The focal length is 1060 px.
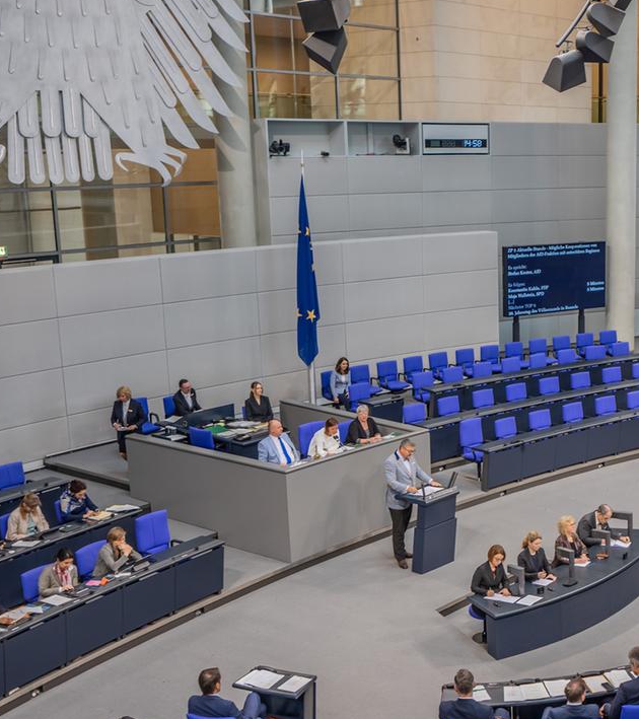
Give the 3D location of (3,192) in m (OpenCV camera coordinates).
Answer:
(-4.59, -2.43, 15.34)

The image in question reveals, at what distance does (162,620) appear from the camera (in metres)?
9.99

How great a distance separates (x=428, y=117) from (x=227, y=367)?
23.4ft

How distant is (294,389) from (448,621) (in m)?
8.17

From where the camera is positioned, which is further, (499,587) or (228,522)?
(228,522)

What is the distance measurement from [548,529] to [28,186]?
8.70 metres

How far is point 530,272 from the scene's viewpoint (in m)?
20.8

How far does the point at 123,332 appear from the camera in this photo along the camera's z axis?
50.7ft

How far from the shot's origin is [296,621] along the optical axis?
397 inches

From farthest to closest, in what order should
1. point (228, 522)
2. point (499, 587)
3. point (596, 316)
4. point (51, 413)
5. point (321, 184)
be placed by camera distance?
point (596, 316) > point (321, 184) > point (51, 413) > point (228, 522) > point (499, 587)

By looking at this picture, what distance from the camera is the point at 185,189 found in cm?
1771

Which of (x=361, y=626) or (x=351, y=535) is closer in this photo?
(x=361, y=626)

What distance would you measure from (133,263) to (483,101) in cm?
921

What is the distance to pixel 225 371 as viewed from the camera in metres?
16.8

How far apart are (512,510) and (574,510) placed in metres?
0.75

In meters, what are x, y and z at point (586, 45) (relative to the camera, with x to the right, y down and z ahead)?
(3.64, -4.28, 14.77)

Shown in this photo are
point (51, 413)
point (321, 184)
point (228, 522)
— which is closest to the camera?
point (228, 522)

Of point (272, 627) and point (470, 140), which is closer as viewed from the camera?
point (272, 627)

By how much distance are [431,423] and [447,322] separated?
17.2 feet

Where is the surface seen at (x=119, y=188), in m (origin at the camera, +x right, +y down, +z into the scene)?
(-3.12, -2.66, 16.50)

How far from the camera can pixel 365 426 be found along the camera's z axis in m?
12.4

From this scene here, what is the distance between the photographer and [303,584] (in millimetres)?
10993

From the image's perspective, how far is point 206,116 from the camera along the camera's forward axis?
1632 centimetres
